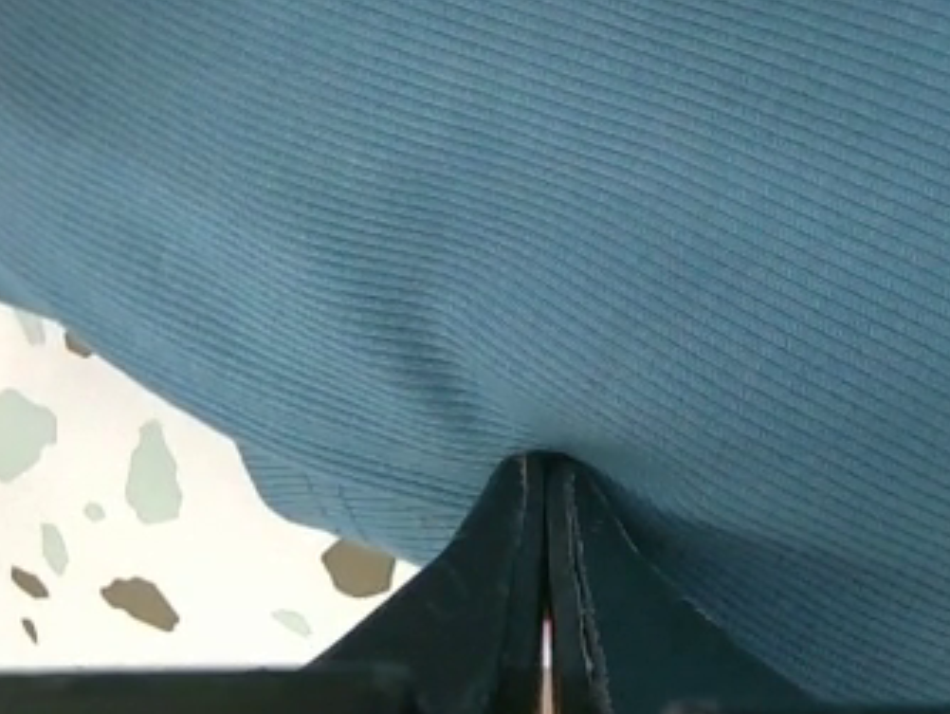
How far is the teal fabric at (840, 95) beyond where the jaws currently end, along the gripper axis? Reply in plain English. 0.008 meters in the pointing direction.
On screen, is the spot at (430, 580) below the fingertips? Yes.
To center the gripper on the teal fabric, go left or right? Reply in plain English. That's right.
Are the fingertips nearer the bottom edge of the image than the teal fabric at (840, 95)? Yes.
